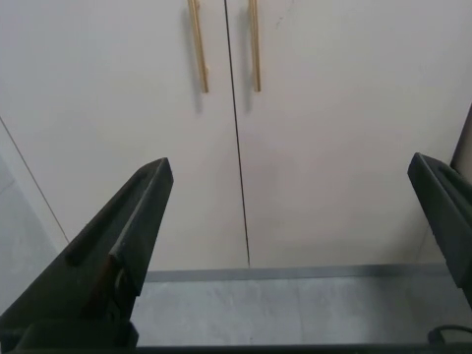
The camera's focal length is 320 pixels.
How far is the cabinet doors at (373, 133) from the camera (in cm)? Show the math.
Real size ~ 39.9 cm
Edges: (239, 133), (459, 133)
Apparent size = 459 - 239 = 220 px
Distance from the camera = focal length * real size / apparent size = 320 * 39.9 / 220 = 58.0 cm
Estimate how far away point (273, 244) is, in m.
0.758
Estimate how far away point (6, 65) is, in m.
0.498
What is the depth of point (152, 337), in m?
0.805
